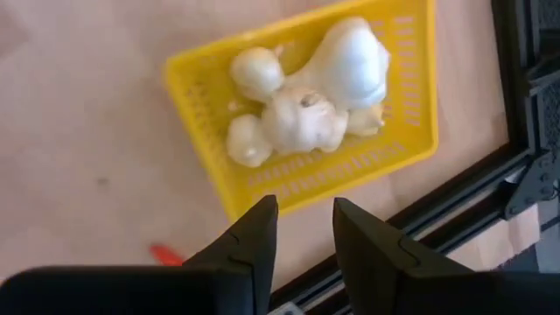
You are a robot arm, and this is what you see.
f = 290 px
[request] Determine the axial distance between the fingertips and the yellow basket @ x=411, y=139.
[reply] About 11.1 centimetres along the axis.
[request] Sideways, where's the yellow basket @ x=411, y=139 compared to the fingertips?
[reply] Around 8.8 centimetres right.
